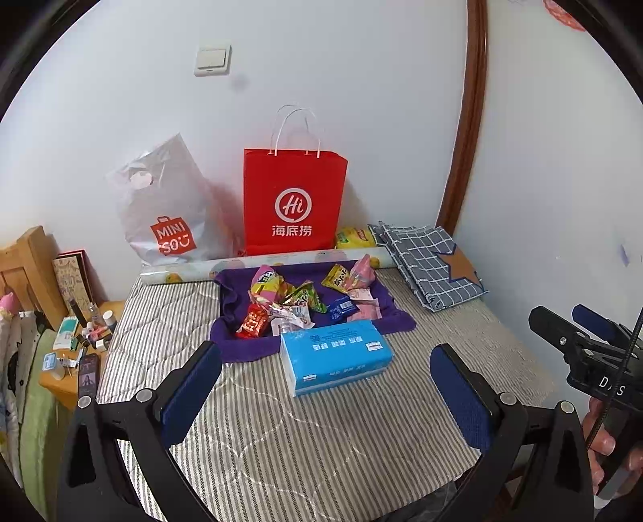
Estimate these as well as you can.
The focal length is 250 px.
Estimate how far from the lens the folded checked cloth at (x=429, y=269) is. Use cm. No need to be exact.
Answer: 63
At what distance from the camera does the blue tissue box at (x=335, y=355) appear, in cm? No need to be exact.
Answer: 34
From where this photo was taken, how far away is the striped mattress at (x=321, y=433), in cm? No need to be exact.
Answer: 29
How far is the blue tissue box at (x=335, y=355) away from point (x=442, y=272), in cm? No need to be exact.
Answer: 45
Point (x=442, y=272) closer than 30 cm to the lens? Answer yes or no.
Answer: no
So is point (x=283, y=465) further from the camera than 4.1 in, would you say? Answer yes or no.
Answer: yes
